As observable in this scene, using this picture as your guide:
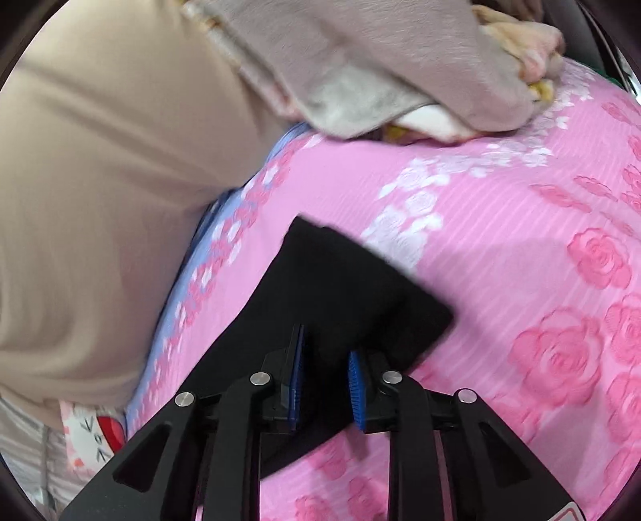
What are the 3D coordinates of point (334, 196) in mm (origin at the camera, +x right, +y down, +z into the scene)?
(10, -65, 212)

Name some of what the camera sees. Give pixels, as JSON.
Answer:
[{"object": "pants", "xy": [341, 292]}]

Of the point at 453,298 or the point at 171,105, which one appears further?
the point at 171,105

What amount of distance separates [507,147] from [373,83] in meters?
0.143

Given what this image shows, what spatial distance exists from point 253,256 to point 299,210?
7.4cm

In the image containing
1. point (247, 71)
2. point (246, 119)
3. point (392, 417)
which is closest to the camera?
point (392, 417)

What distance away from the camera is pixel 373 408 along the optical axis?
6.7 centimetres

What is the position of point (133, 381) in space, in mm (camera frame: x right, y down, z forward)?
(-554, 329, 510)

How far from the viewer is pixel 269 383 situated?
7.4 centimetres

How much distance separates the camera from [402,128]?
0.664 ft

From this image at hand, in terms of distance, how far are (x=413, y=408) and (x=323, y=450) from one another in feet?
0.263

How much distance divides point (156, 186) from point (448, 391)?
17.90 inches

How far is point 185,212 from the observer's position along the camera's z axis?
390 mm

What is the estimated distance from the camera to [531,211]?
3.42 inches

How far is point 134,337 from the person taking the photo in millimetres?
454

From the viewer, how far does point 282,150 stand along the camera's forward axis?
346 mm

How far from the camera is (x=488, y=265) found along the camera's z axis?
9.5 centimetres

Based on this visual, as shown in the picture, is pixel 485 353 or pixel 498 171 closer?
pixel 485 353
